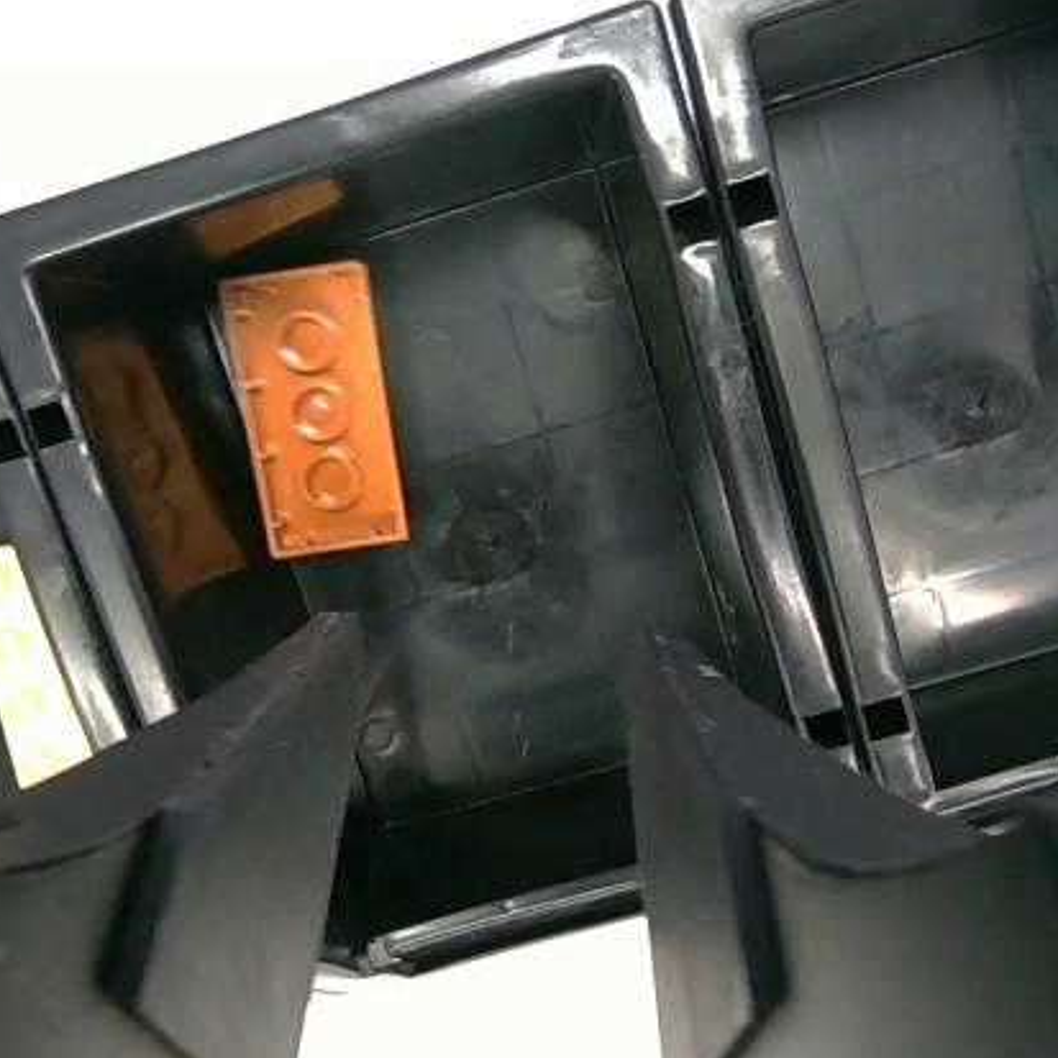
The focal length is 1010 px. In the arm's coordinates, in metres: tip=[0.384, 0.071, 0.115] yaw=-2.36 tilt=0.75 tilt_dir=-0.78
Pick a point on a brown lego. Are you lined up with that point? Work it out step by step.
Brown lego: at (303, 331)
Going straight down, the gripper lands at: (503, 543)
Gap right in the picture ≈ -0.045 m
Gap up in the picture ≈ 0.050 m
Picture right, in the arm's axes = (cos(yaw), sin(yaw)) = (cos(-2.36), sin(-2.36)) = (-0.710, -0.704)
Picture up, in the arm's axes = (-sin(yaw), cos(yaw)) = (0.704, -0.710)
Move = gap right × picture right + gap up × picture up = -0.045 × (-0.710, -0.704) + 0.050 × (0.704, -0.710) = (0.067, -0.004) m
Target = tip + move = (0.384, 0.071) + (0.067, -0.004) = (0.451, 0.067) m
Distance to move = √(0.067² + (-0.004)²) = 0.067 m
Lined up (within 0.02 m)? 0.067 ≥ 0.02, so no
